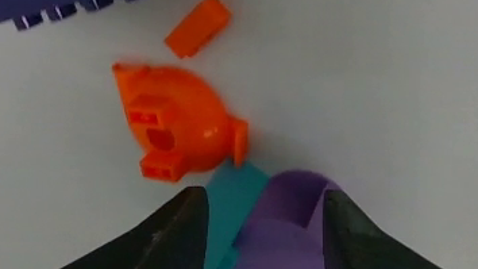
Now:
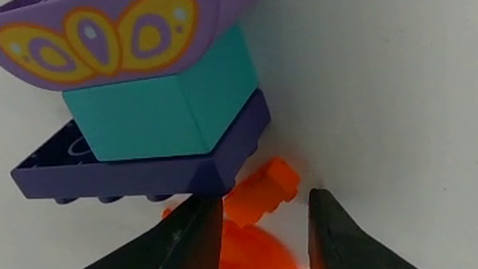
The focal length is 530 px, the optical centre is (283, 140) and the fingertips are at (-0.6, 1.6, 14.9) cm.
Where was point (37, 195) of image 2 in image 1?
[1, 18]
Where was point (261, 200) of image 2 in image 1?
[194, 32]
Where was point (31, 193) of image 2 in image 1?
out of view
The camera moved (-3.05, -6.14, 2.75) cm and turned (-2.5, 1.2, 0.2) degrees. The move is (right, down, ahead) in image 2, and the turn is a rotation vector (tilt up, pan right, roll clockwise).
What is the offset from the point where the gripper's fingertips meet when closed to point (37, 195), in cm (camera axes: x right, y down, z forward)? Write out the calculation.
Same point in image 1: (1, 18)
Lens distortion: small
Without the rotation = (1, 18) rotated by (2.5, -1.2, -0.2) degrees = (-17, -7)
Shift in y = -7 - 195 = -202 px
Pixels from centre = -7 - 140 = -147 px
Depth = (focal length * move down - pixels from centre * move ahead) / shift = (530 * (-6.14) - (-147) * 2.75) / (-202) = (-3254.2 - (-404.25)) / (-202) = -2849.95 / (-202) = 14.1 cm
Right of the camera = (x - centre x) * depth / focal length = (37 - 283) * 14.1 / 530 = -6.5 cm
Down from the camera = (y - centre y) * depth / focal length = (195 - 140) * 14.1 / 530 = 1.5 cm
From the fingertips = (right, down, depth) - fingertips = (-6.5, 1.5, 14.1) - (-0.6, 1.6, 14.9) = (-5.9, -0.1, -0.8) cm
Would the fingertips close on that exact spot? no
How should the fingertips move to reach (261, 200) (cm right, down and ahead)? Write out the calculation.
Same point in image 1: (194, 32)
Lens distortion: small
Without the rotation = (194, 32) rotated by (2.5, -1.2, -0.2) degrees = (181, 8)
Shift in y = 8 - 200 = -192 px
Pixels from centre = 8 - 140 = -132 px
Depth = (focal length * move down - pixels from centre * move ahead) / shift = (530 * (-6.14) - (-132) * 2.75) / (-192) = (-3254.2 - (-363)) / (-192) = -2891.2 / (-192) = 15.1 cm
Right of the camera = (x - centre x) * depth / focal length = (261 - 283) * 15.1 / 530 = -0.6 cm
Down from the camera = (y - centre y) * depth / focal length = (200 - 140) * 15.1 / 530 = 1.7 cm
From the fingertips = (right, down, depth) - fingertips = (-0.6, 1.7, 15.1) - (-0.6, 1.6, 14.9) = (0.0, 0.1, 0.2) cm
Would the fingertips close on that exact spot? yes
